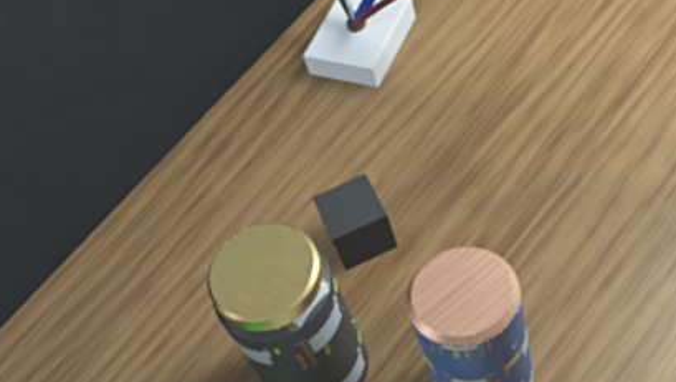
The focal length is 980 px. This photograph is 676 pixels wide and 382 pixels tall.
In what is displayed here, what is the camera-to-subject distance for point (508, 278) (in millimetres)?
558

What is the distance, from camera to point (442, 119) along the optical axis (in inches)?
31.38

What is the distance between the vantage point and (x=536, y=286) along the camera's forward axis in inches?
27.09

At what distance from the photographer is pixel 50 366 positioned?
74.5 cm

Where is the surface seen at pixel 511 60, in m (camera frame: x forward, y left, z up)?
(0.817, -0.143, 0.107)

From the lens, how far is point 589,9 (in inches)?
32.66

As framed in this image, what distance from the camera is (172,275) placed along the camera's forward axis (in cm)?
76.9

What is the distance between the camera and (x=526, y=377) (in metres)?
0.616

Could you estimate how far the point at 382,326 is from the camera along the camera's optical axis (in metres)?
0.698

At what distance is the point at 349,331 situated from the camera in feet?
2.059
